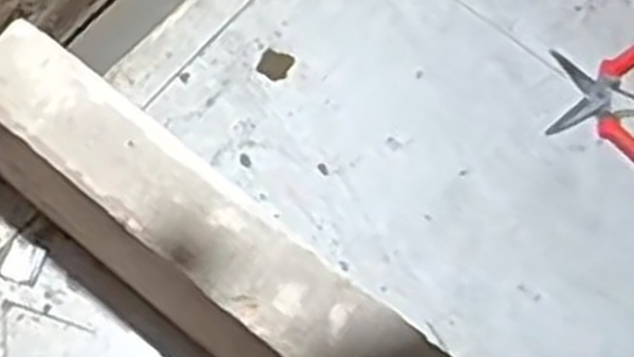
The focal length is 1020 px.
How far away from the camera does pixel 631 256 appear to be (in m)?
0.96

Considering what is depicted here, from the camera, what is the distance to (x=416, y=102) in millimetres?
989

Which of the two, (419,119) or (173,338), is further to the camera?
(419,119)

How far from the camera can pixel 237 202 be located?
28.18 inches

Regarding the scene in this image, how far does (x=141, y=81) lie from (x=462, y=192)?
1.056 feet

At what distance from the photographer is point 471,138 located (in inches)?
38.63

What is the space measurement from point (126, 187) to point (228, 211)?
0.243ft

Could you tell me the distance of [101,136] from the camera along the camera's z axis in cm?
72.2

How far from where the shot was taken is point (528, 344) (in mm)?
927

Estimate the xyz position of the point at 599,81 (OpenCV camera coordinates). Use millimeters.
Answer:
(276, -96, 1020)

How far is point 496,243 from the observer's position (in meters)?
0.95

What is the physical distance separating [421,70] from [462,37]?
60mm

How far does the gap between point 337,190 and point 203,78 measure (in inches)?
6.61

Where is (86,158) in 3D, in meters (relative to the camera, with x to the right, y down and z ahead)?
(-0.164, -0.014, 0.714)

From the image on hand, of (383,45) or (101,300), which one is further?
(383,45)

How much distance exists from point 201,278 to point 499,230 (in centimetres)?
36.2

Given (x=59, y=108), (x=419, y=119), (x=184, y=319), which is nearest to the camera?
(x=59, y=108)

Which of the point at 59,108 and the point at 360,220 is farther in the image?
the point at 360,220

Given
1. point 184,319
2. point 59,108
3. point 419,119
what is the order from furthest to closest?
point 419,119 > point 184,319 > point 59,108

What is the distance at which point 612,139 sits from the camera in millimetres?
993

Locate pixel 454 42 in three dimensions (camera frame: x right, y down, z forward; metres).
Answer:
(0.137, -0.136, 1.024)

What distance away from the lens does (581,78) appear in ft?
3.34

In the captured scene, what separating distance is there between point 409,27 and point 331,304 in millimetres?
423
